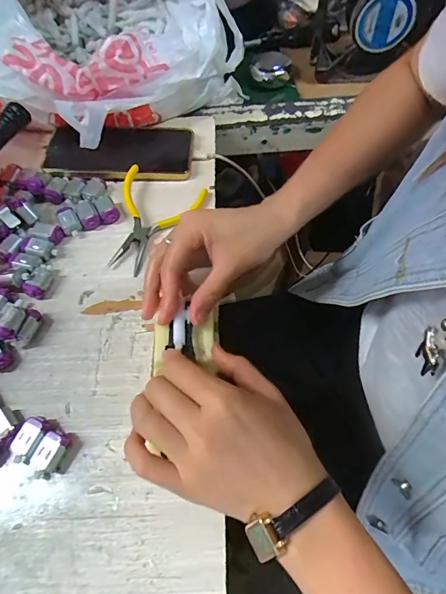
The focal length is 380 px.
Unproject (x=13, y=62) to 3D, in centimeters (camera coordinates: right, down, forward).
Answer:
(-22.1, -24.7, 40.5)

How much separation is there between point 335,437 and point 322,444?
1.7cm

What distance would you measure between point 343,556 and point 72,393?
0.734 ft

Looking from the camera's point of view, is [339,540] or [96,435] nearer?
[339,540]

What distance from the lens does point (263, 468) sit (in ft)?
0.736

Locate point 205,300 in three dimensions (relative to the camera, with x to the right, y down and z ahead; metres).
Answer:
(-0.013, 0.003, 0.302)

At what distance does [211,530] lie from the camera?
264 mm

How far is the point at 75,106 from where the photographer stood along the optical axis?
1.340 ft

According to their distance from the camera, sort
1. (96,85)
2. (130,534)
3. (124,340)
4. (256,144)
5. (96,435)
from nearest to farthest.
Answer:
(130,534) < (96,435) < (124,340) < (96,85) < (256,144)

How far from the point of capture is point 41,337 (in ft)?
1.110

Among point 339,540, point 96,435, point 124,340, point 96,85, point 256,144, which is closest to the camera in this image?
point 339,540

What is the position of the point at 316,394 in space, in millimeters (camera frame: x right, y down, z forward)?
(106, 111, 437)

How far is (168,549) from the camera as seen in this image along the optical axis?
0.850 ft

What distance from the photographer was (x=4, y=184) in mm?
429

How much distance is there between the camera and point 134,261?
0.372 meters

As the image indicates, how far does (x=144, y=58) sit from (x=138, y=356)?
0.321 metres

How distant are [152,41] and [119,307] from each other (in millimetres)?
287

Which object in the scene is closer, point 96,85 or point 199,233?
point 199,233

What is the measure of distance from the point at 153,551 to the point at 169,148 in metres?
0.433

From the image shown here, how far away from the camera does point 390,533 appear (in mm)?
355

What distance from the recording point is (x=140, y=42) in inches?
15.84
